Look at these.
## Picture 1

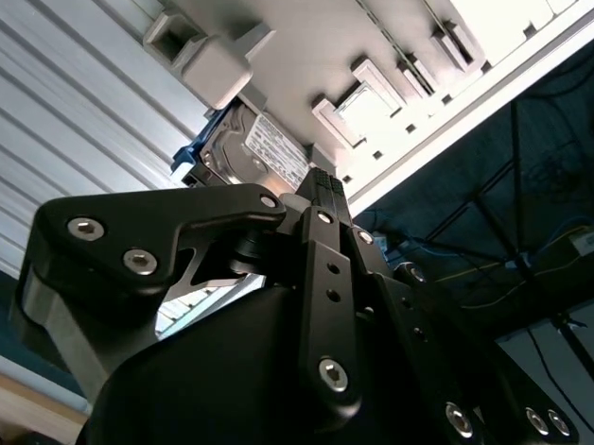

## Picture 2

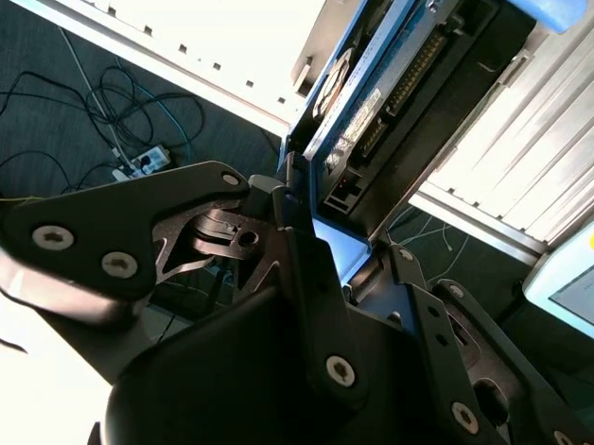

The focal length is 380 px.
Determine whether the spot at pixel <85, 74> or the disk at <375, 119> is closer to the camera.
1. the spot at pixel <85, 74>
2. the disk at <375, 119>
2
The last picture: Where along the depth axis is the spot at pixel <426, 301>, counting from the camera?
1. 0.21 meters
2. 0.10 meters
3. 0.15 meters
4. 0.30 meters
2
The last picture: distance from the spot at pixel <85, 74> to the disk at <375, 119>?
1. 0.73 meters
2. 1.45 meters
2
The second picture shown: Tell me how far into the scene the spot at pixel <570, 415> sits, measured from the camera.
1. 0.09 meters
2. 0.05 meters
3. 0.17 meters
1
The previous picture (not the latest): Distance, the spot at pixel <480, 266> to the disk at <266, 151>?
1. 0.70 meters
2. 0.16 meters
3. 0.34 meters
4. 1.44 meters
4
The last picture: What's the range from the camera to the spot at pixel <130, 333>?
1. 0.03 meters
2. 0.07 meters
2
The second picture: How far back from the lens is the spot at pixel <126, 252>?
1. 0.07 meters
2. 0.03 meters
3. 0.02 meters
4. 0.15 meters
1
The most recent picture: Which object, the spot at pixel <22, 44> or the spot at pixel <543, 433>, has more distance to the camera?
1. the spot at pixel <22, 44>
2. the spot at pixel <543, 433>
1
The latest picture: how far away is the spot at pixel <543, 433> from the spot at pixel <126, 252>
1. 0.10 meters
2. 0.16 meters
1
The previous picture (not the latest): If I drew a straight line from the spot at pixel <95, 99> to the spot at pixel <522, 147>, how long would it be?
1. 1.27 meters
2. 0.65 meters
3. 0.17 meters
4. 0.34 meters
1
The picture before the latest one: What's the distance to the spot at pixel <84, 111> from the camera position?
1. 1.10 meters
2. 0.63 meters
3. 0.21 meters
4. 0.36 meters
4
